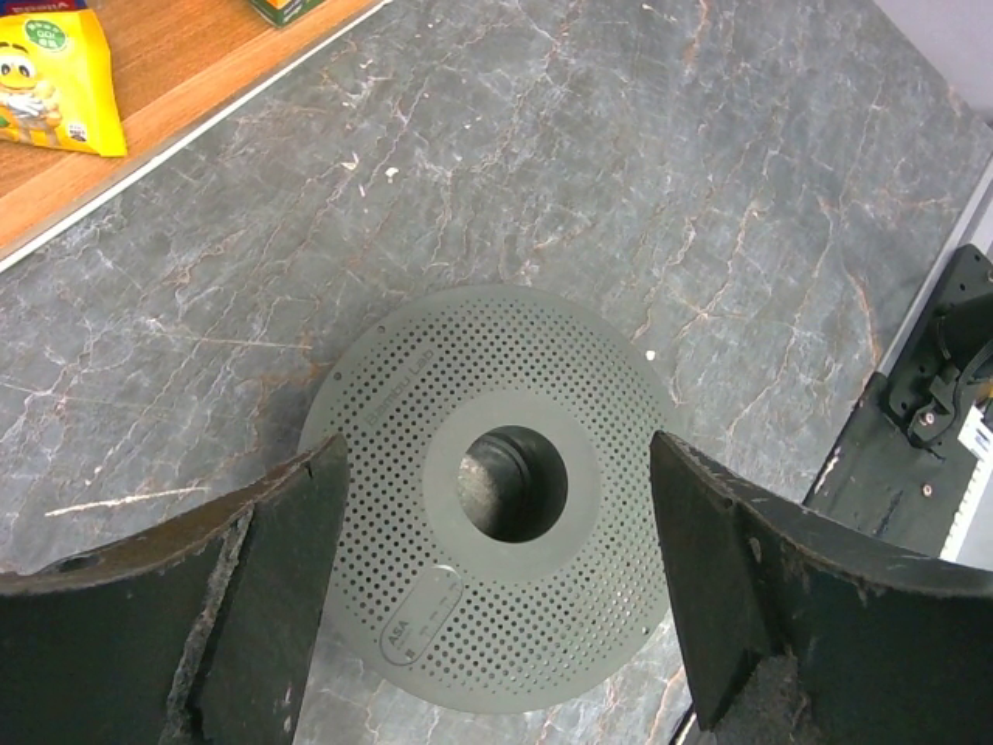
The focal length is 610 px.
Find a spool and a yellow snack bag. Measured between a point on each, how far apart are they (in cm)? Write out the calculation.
Spool: pixel (497, 606), depth ≈ 27.1 cm
Yellow snack bag: pixel (55, 86), depth ≈ 28.8 cm
Gap in the image plane ≈ 32.1 cm
Depth gap = 28.8 − 27.1 = 1.7 cm
Straight-line distance = √(gap in the image plane² + depth gap²) = √(32.1² + 1.7²) = 32.1 cm
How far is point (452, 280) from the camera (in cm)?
37.2
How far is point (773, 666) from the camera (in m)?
0.082
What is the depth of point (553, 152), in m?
0.418
